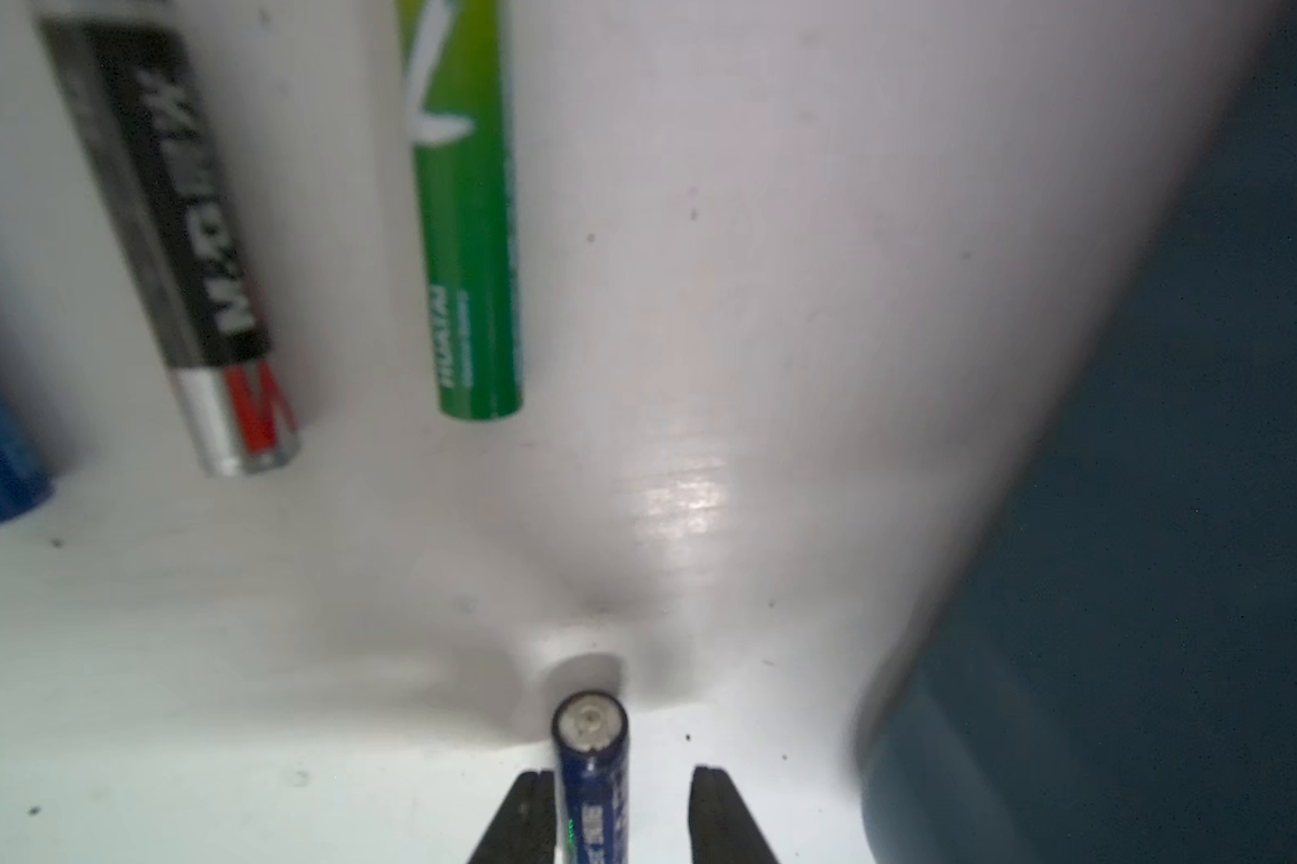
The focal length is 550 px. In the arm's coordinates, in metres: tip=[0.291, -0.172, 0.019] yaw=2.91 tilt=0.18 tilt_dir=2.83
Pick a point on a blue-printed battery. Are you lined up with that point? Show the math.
Blue-printed battery: pixel (589, 718)
Going straight down, the gripper lands at: (629, 789)
Offset right in the image ≈ -0.006 m
Offset up in the image ≈ 0.011 m
Image right, in the arm's axes = (cos(yaw), sin(yaw)) = (cos(2.91), sin(2.91)) = (-0.973, 0.230)
Image up, in the arm's axes = (-sin(yaw), cos(yaw)) = (-0.230, -0.973)
Move = offset right × image right + offset up × image up = -0.006 × (-0.973, 0.230) + 0.011 × (-0.230, -0.973) = (0.003, -0.012) m
Target = tip + move = (0.291, -0.172) + (0.003, -0.012) = (0.294, -0.184) m
Length of the move = √(0.003² + (-0.012)²) = 0.012 m
Lined up (within 0.02 m)? 0.012 < 0.02, so yes
